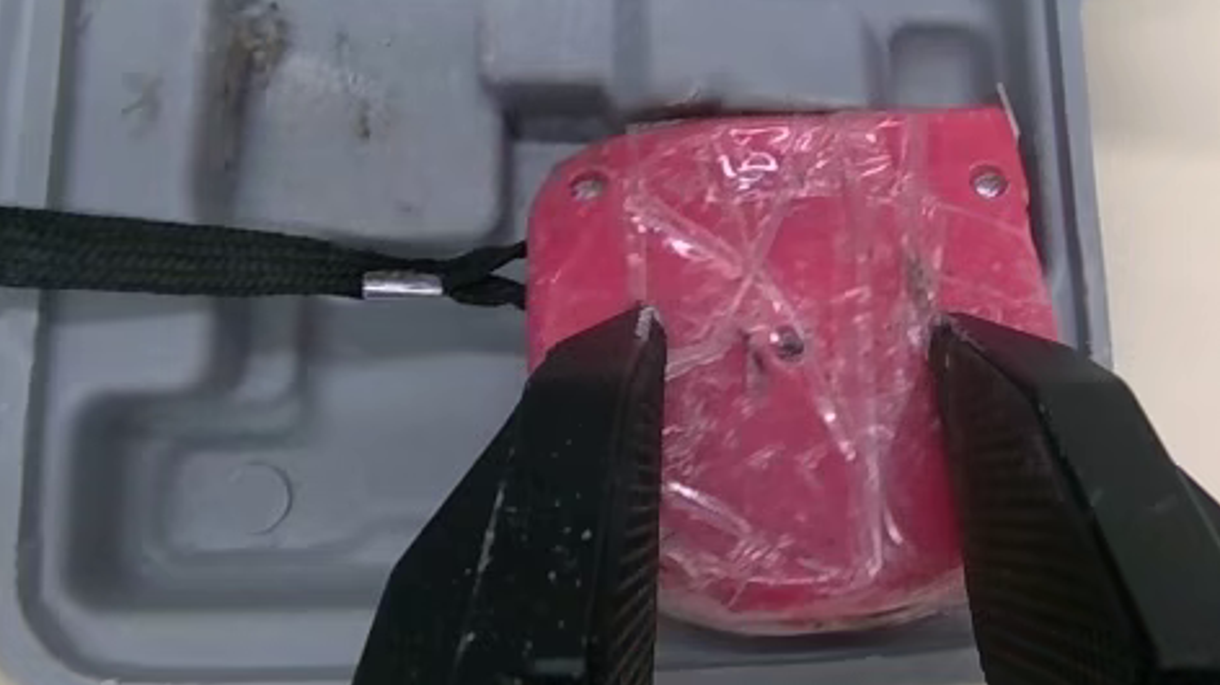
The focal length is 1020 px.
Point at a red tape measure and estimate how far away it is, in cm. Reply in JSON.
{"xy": [787, 246], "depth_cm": 11.1}
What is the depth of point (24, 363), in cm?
10.9
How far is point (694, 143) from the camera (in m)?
0.117
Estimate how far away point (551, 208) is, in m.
0.117
